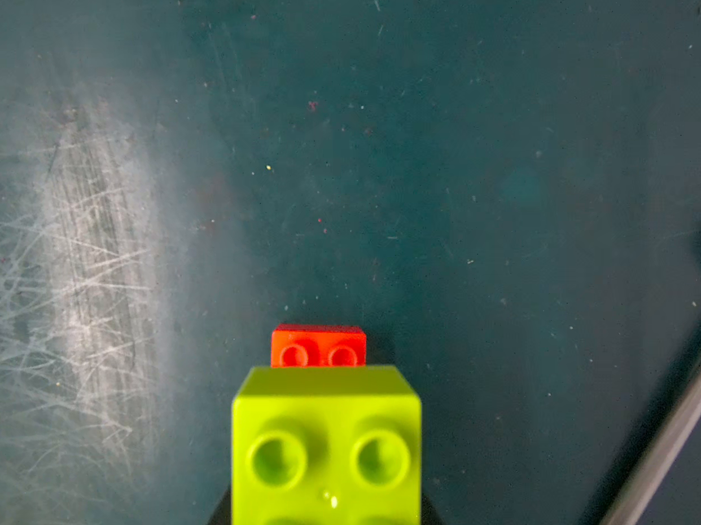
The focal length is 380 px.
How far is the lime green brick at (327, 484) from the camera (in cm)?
6.5
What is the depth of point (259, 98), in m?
0.146
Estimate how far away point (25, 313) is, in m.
0.142
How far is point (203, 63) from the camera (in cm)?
14.6
